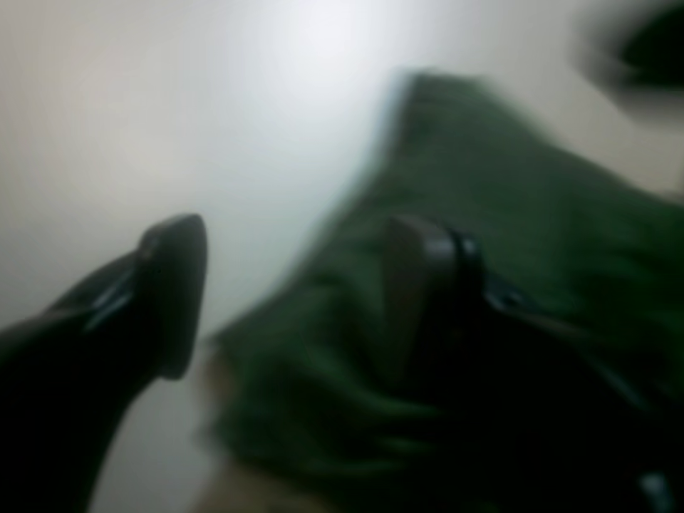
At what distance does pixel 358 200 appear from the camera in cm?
22.9

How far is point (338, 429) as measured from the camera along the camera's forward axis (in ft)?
0.567

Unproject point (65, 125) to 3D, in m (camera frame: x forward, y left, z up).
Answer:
(0.199, 0.152, 0.072)

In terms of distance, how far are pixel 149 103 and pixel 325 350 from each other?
6.72 inches

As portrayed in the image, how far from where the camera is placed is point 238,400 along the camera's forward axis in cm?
18.1

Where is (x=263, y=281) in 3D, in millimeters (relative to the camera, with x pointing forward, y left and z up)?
(204, 42, -13)

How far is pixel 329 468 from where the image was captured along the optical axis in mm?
170

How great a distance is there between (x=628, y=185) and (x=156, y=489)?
1.036 ft

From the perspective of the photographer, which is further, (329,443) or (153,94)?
(153,94)

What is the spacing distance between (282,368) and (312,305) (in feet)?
0.113

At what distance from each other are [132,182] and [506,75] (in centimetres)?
25.3

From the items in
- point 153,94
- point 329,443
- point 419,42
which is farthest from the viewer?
point 419,42

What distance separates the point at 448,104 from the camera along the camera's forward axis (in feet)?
0.824

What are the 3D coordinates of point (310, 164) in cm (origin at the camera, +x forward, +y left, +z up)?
(22.8, 1.9, 5.4)

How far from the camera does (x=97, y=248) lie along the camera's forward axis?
0.187 metres

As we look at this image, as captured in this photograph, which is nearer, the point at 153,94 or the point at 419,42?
the point at 153,94

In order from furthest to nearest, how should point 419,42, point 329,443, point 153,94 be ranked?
point 419,42, point 153,94, point 329,443

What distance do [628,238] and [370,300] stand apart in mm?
161

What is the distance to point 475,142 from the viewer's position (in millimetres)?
237

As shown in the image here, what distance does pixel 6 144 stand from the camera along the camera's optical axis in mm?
189

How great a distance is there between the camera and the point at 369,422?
0.172 m

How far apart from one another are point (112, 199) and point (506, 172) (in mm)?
222

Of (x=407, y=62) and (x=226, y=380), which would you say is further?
(x=407, y=62)
